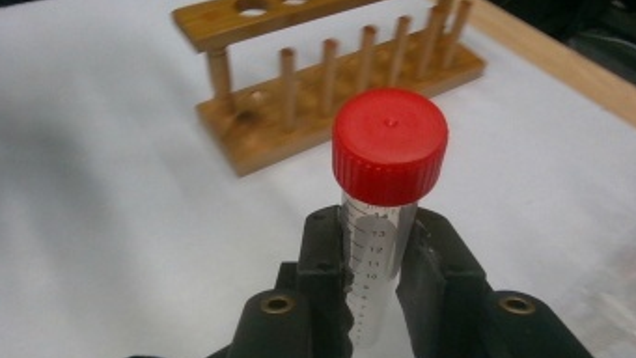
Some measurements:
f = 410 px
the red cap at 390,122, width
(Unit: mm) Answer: approx. 16 mm
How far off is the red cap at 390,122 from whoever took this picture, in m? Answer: approx. 0.06 m
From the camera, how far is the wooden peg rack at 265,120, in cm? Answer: approx. 29 cm
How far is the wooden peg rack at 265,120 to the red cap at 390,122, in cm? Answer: approx. 24 cm
